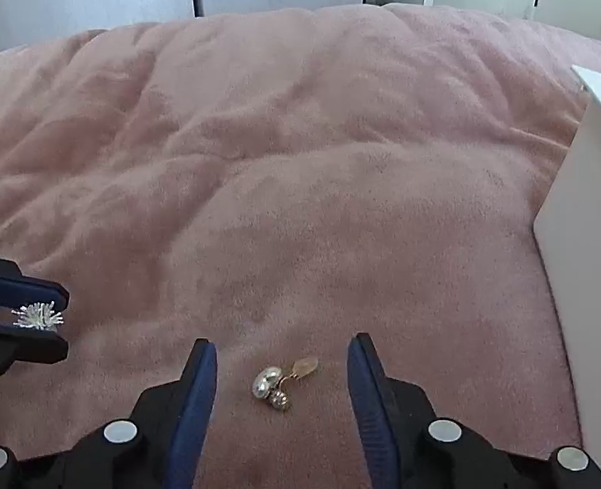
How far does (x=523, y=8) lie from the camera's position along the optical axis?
6.390ft

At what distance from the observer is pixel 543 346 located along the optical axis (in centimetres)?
17.4

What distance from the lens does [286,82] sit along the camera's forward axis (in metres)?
0.296

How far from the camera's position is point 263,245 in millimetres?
210

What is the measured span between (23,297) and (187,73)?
0.222m

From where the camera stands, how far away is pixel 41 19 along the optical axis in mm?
1206

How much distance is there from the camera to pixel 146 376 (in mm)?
165

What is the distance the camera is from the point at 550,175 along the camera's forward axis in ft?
0.820

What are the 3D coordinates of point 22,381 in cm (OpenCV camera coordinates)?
(-12.1, 6.1, 15.6)

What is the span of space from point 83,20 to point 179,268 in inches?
58.76

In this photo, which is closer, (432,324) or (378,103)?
(432,324)

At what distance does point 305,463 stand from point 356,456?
19mm

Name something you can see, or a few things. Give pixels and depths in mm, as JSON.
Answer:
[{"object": "pink blanket", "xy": [284, 190], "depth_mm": 235}]

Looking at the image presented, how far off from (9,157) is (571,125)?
41.3cm

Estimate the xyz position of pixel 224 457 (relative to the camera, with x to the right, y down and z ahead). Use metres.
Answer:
(-0.027, 0.078, 0.145)

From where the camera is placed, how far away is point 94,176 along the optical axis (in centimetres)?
24.8

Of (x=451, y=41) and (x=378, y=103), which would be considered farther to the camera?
(x=451, y=41)

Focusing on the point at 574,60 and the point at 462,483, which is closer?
the point at 462,483
